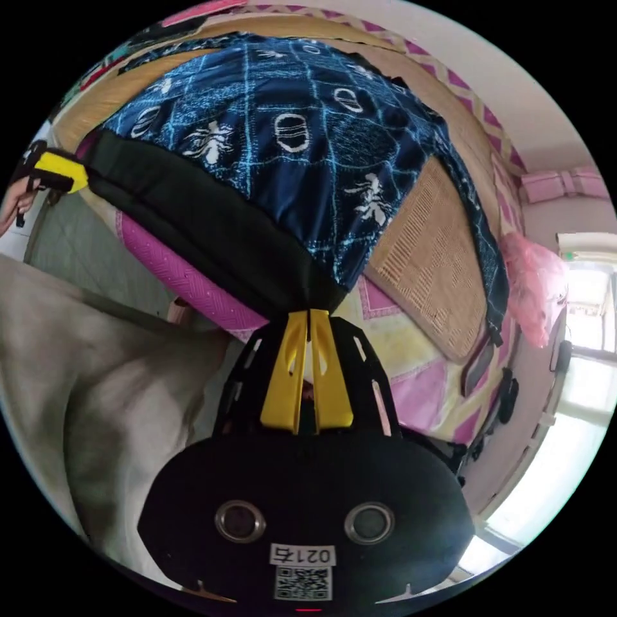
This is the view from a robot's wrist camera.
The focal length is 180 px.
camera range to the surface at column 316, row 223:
141 mm
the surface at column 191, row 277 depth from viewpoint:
127 mm
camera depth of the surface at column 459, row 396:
273 mm
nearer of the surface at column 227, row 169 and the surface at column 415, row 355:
the surface at column 227, row 169
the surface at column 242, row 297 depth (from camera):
138 mm
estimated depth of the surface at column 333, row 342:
92 mm
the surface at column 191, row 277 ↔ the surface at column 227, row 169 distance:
95 mm
